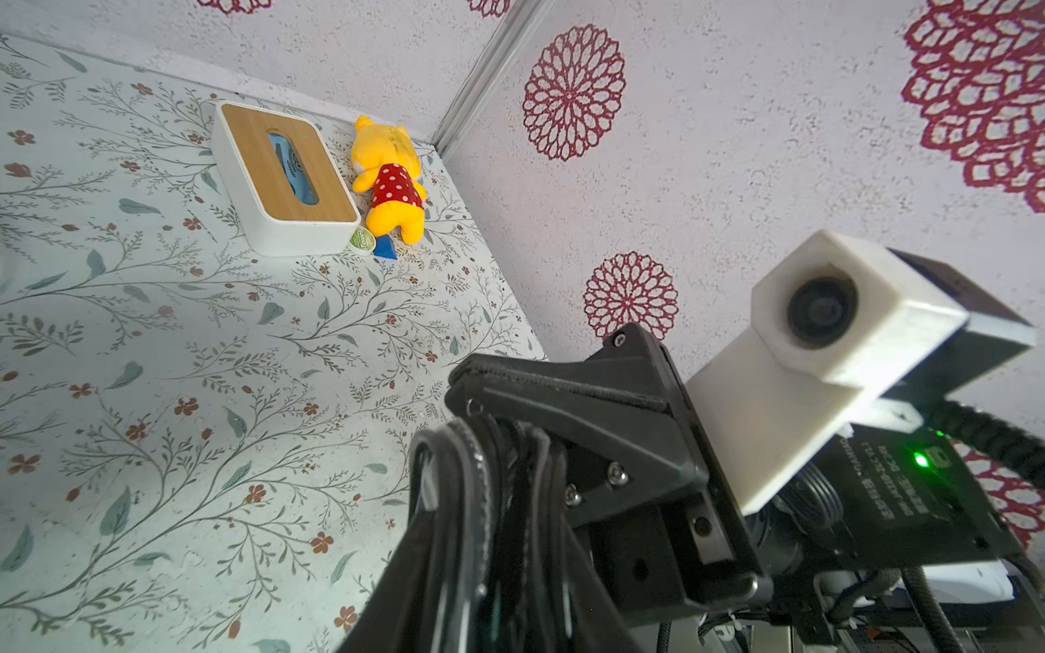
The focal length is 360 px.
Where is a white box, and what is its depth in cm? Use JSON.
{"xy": [282, 239], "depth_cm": 43.0}
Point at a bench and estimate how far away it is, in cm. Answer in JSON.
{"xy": [170, 339], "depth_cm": 33.8}
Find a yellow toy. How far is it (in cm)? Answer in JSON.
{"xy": [389, 218], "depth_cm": 55.8}
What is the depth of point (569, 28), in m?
0.654
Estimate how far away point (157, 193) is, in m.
0.393
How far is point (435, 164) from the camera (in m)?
0.785
